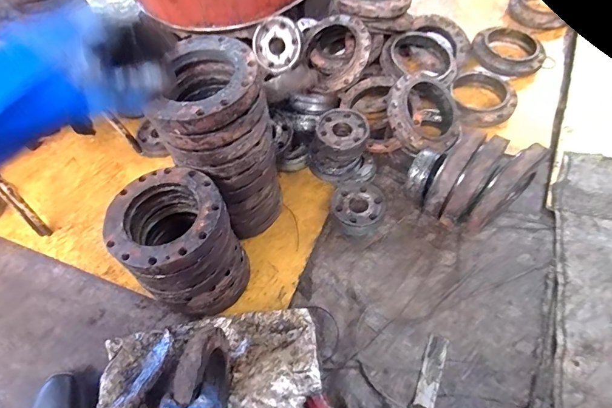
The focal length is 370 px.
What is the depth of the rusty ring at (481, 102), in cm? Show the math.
Edges: (453, 97), (517, 97)
Actual size: about 17.4 cm
Apparent size = 517 - 453 = 64 px
Depth = focal length * actual size / apparent size = 370 * 17.4 / 64 = 100.6 cm
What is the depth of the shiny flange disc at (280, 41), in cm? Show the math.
Edges: (277, 15), (277, 74)
Actual size: about 14.8 cm
Apparent size = 74 - 15 = 59 px
Depth = focal length * actual size / apparent size = 370 * 14.8 / 59 = 92.8 cm
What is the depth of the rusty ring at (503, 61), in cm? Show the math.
Edges: (471, 42), (544, 60)
Actual size: about 21.9 cm
Apparent size = sqrt((544 - 471)^2 + (60 - 42)^2) = 75 px
Depth = focal length * actual size / apparent size = 370 * 21.9 / 75 = 108.0 cm
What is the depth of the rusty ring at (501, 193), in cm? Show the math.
Edges: (542, 145), (467, 231)
Actual size: about 23.7 cm
Apparent size = sqrt((542 - 467)^2 + (231 - 145)^2) = 114 px
Depth = focal length * actual size / apparent size = 370 * 23.7 / 114 = 76.9 cm
